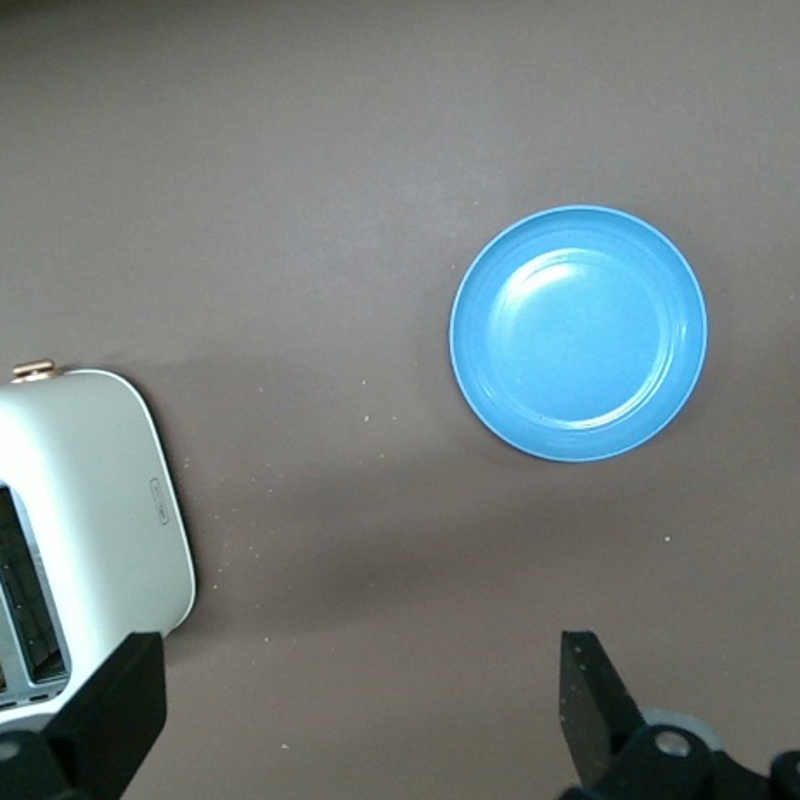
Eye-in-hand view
Which side of the toaster @ [42, 466] would you tap to send it toward the middle of the picture, left or right?
(a) right
(b) left
-> (b) left
As the wrist camera sees it, which direction, right or left, brings the gripper toward contact with the toaster @ [42, 466]?
(a) left
(b) right
-> (a) left
